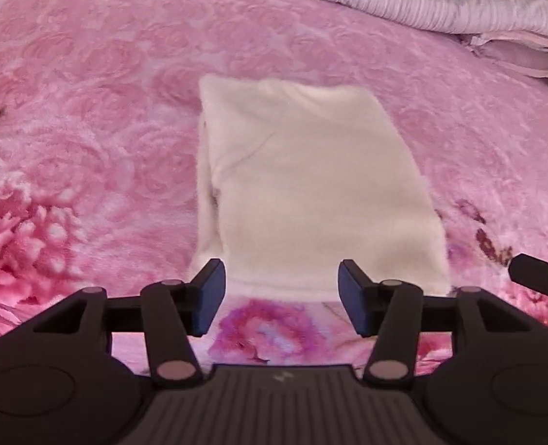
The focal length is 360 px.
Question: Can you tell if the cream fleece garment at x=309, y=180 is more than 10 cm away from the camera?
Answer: Yes

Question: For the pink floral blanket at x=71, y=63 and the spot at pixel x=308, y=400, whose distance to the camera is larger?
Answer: It would be the pink floral blanket at x=71, y=63.

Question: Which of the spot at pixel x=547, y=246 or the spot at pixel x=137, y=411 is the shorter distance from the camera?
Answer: The spot at pixel x=137, y=411 is closest.

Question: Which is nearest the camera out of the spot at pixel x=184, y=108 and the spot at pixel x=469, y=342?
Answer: The spot at pixel x=469, y=342 is nearer.

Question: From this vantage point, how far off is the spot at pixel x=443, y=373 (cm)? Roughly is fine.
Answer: That's 6 cm.

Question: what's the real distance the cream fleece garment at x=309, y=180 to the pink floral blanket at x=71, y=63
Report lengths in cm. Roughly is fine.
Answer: Close to 35 cm.

